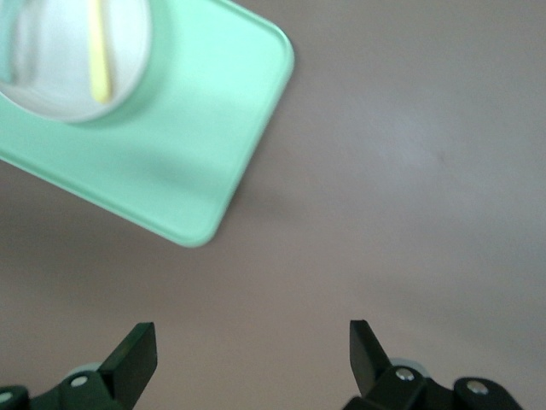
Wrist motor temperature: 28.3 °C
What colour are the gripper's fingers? The gripper's fingers are black.
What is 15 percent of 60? It's 9.
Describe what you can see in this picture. A mint green tray with rounded corners lies on a plain greyish-brown surface, partly out of view at the top left. On it is a round white dish with a yellow item and a blue-green item across it. Two black gripper fingers show at the bottom of the picture.
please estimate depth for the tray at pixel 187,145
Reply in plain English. Somewhere near 37.3 centimetres.
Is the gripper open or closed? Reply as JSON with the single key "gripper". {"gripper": "open"}
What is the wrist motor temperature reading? 28.3 °C
